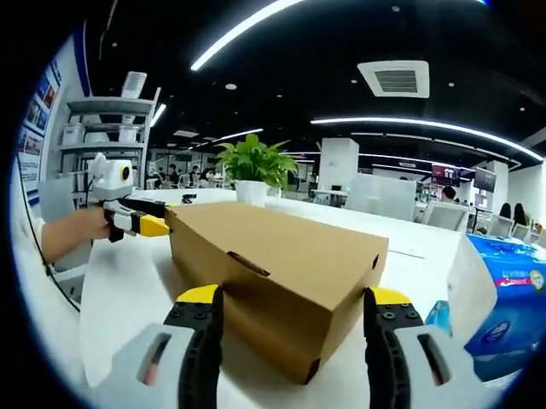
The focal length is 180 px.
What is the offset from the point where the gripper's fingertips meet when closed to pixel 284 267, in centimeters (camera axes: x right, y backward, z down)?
(-1.3, 2.4, -2.0)

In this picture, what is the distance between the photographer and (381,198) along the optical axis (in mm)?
1023

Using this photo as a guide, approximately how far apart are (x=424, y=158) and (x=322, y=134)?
11.500ft

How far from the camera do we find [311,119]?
4118 mm

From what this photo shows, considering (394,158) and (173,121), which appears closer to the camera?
(173,121)

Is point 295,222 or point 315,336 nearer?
point 315,336

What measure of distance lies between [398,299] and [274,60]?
2.907 metres

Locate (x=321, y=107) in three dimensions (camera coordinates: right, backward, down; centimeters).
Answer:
(72.7, -338.2, -215.0)

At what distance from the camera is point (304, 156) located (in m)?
5.172

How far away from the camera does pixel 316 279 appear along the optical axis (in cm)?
9.1

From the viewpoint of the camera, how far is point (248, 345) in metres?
0.124

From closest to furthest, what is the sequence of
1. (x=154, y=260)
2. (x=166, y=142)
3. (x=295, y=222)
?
(x=295, y=222) → (x=154, y=260) → (x=166, y=142)

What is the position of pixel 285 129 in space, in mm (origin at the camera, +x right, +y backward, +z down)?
(-55, -4763, -2239)

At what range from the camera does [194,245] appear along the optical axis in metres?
0.153

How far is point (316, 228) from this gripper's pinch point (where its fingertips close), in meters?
0.065

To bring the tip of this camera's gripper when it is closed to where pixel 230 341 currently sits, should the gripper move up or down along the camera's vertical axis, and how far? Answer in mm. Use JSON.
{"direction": "down", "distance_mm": 68}

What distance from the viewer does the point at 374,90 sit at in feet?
6.927

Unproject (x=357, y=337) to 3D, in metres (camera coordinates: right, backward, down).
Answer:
(0.073, -0.139, 0.135)

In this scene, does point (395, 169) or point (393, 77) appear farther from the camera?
point (395, 169)

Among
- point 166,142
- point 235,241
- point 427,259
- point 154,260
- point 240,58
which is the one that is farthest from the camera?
point 166,142

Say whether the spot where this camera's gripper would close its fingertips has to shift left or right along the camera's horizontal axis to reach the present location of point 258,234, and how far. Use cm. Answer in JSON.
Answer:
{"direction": "left", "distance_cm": 3.7}

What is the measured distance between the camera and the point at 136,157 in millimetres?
1629

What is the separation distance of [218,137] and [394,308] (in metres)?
5.811

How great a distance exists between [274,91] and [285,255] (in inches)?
141.85

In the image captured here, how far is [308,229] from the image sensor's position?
176mm

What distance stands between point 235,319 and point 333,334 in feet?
0.287

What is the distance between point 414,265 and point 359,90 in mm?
3144
